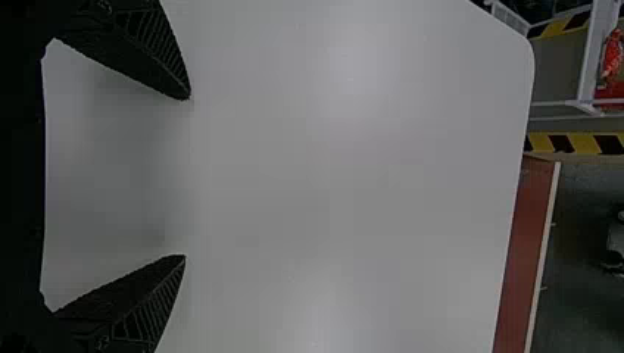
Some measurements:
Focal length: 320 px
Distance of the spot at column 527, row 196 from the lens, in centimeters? about 217.7 centimeters
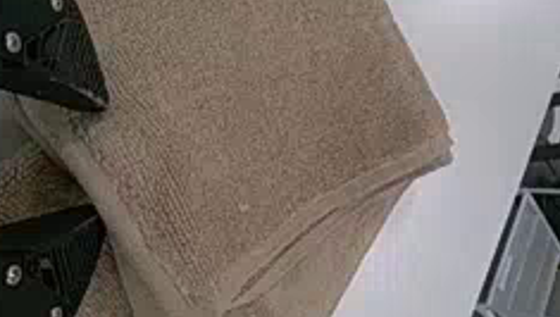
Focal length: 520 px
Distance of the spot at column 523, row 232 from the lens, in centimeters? about 193.4 centimeters
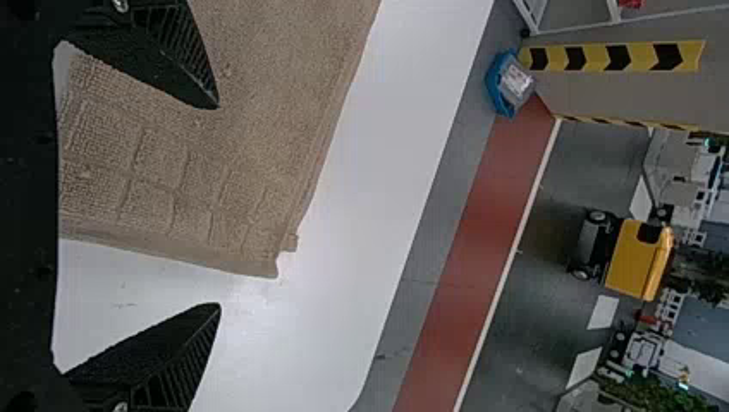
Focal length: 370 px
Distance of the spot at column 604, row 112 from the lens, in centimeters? about 229.5 centimeters
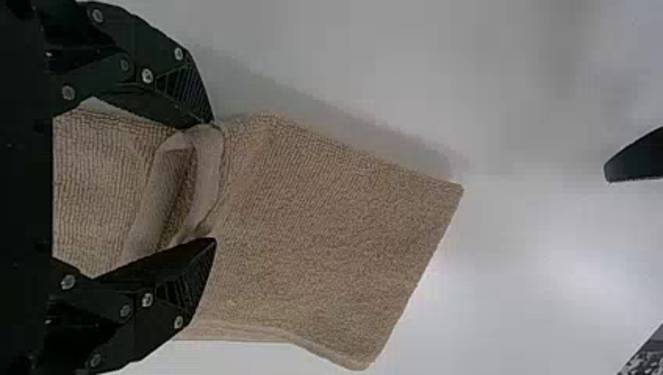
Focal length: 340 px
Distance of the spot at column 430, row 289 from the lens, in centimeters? about 30.0 centimeters
